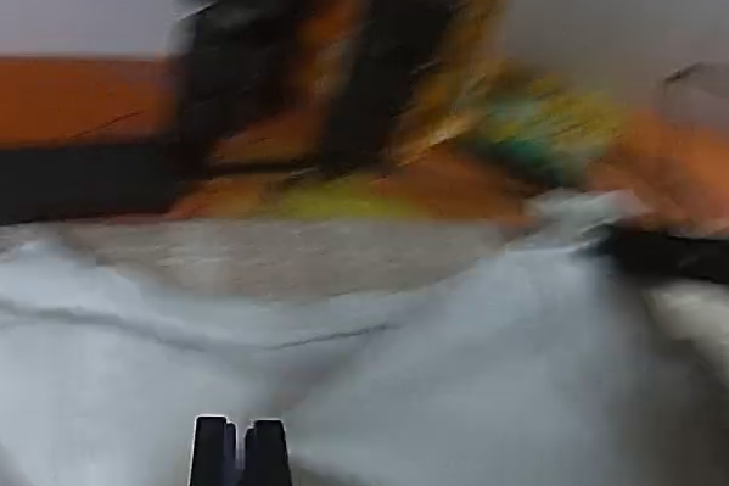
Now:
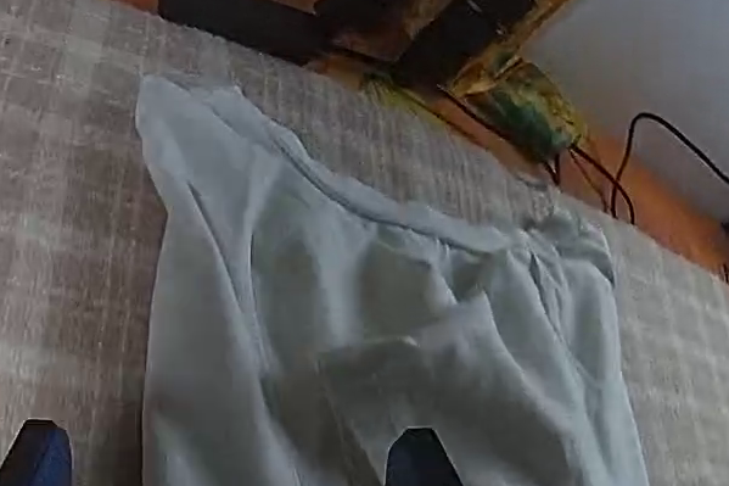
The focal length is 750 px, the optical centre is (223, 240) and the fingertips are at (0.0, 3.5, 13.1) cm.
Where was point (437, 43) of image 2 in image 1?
[359, 102]
